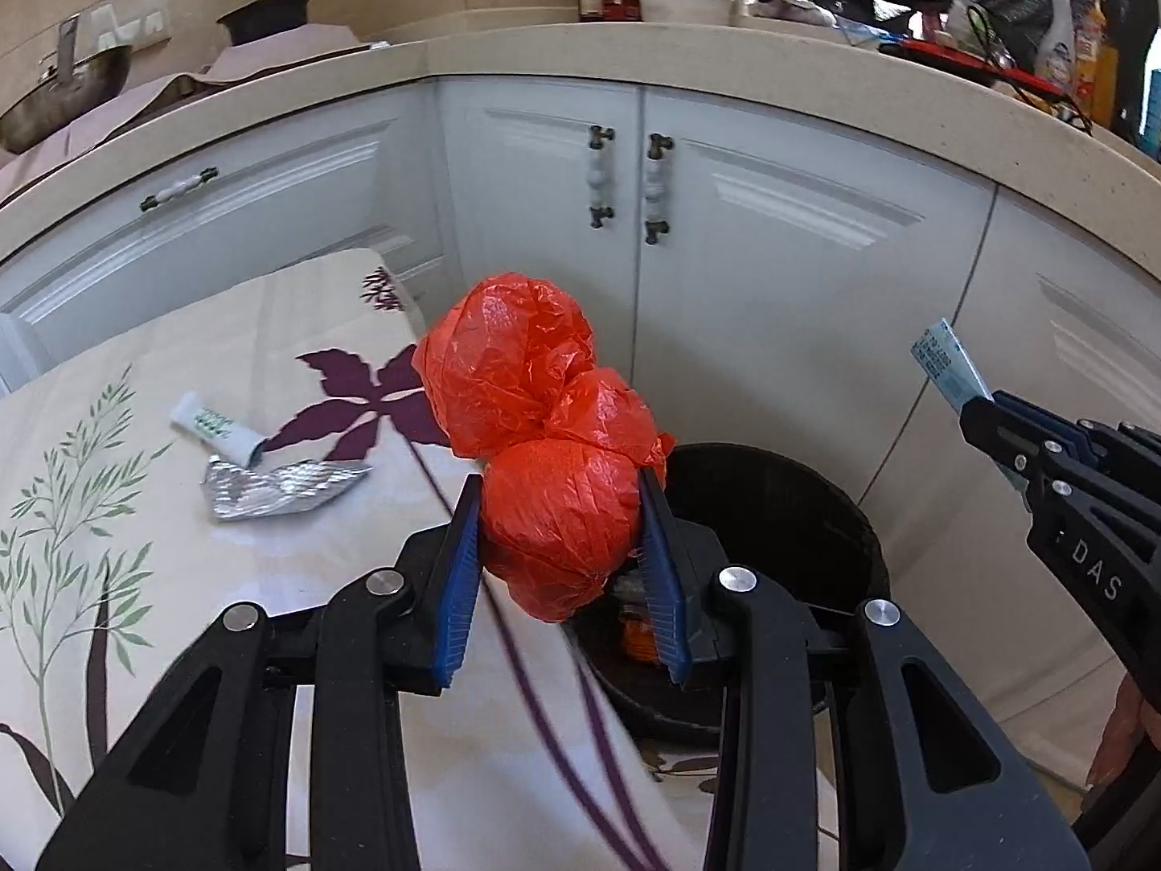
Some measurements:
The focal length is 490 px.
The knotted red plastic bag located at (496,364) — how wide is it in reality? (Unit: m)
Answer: Roughly 0.035 m.
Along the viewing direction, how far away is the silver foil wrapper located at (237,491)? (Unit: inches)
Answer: The silver foil wrapper located at (237,491) sits about 7.2 in away.
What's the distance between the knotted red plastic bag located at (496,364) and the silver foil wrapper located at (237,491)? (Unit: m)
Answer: Approximately 0.155 m.
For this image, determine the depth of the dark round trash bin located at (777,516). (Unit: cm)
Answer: 43.0 cm or so.
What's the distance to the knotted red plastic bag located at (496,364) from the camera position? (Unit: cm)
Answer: 12.0 cm or so.
